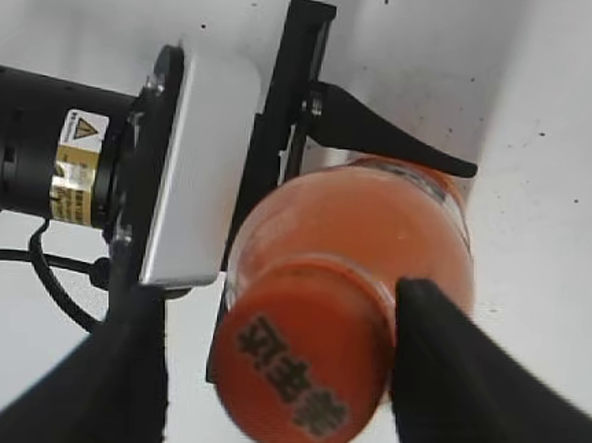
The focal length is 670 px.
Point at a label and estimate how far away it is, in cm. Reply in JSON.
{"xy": [81, 140], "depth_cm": 24.2}
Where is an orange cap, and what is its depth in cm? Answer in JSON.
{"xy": [304, 344], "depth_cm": 10.6}
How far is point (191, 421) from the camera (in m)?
0.383
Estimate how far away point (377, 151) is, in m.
0.260
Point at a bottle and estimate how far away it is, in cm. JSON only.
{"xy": [322, 253], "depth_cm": 12.4}
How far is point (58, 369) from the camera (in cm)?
8.9
